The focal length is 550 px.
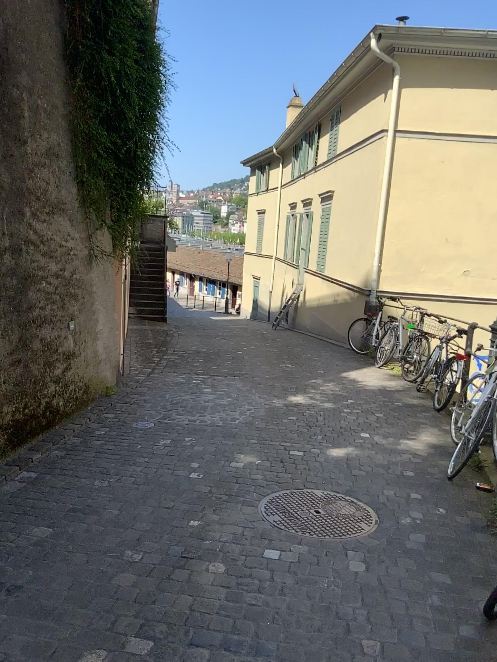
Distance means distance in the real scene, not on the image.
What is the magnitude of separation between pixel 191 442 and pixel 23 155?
2.57 metres

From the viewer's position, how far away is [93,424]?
15.9 feet

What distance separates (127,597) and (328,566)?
972 millimetres

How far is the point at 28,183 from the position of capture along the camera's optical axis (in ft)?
13.9

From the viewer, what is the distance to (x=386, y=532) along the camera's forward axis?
3.08 metres

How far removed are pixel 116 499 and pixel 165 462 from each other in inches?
27.7

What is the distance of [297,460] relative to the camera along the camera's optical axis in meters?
4.23

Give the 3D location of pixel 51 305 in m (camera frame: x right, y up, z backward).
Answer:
(-1.68, 0.20, -4.68)

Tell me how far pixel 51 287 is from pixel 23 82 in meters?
1.60

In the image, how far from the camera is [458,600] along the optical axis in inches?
96.1

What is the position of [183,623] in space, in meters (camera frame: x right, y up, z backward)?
(-0.26, -1.16, -2.17)

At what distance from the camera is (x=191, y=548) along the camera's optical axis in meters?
2.78

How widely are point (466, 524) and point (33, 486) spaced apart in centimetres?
263

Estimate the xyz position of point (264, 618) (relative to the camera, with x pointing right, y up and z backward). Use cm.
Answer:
(6, -118, -224)

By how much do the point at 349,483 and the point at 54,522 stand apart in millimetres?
1923

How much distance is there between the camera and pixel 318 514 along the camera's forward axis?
3.27m

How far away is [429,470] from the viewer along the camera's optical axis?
4086 mm

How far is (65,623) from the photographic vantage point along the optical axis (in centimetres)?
216
